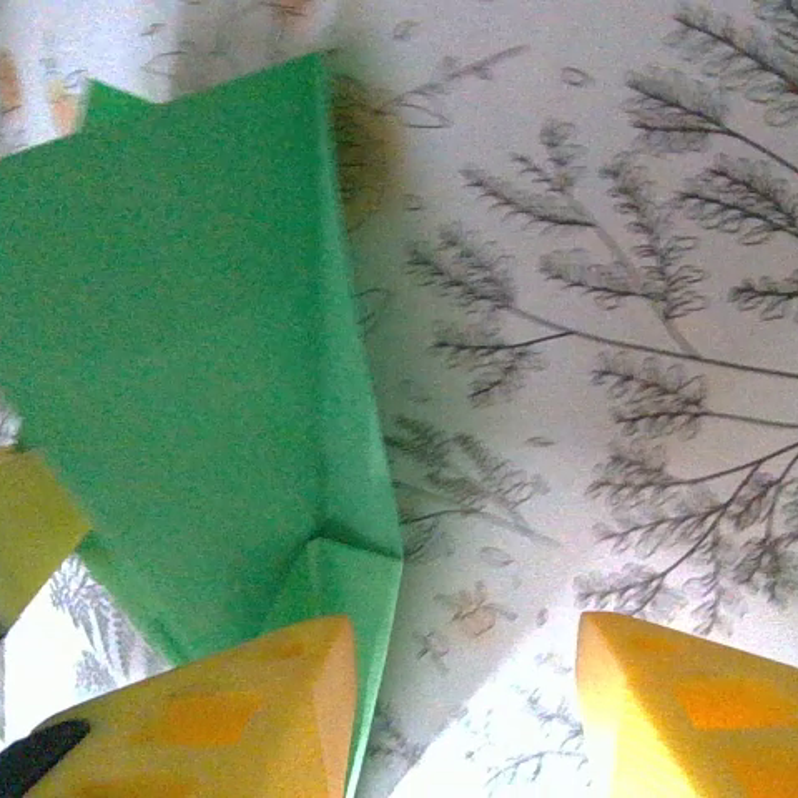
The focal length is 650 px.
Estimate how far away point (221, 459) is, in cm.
13.3
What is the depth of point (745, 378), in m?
0.095
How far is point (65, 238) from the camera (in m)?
0.110
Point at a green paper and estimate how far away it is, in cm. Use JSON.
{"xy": [138, 273], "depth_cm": 11.7}
